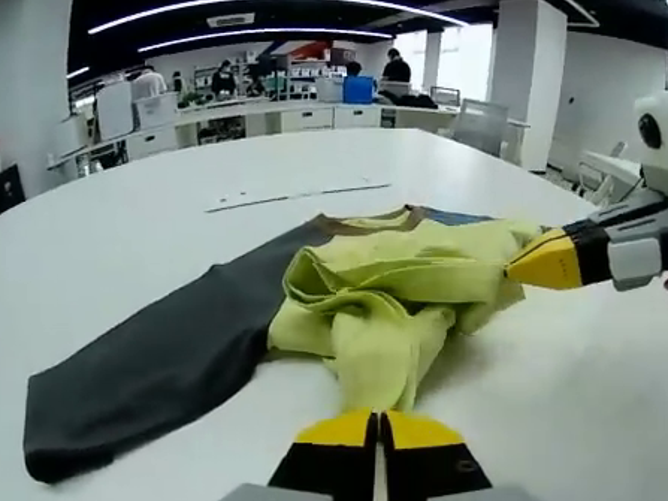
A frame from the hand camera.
Identify whichever of the point at x=422, y=77 and the white counter at x=600, y=392 lies farther from the camera.
point at x=422, y=77
Would you say the point at x=600, y=120 or the point at x=265, y=213 is farther from the camera?
point at x=600, y=120
Which is the more faraway one, the point at x=501, y=62 or the point at x=180, y=235?
point at x=501, y=62
What's the distance from my viewpoint to the point at x=272, y=84? Answer in feet. Number only.
16.2
camera to the point at x=227, y=216 distance pls
Answer in feet. Number only.
1.3
The point at x=227, y=216 from the white counter at x=600, y=392, distance? Answer in feet. Number only.
1.5
Measure the point at x=501, y=62 to the point at x=272, y=84, straight line. Answer in feet. Number only.
12.2
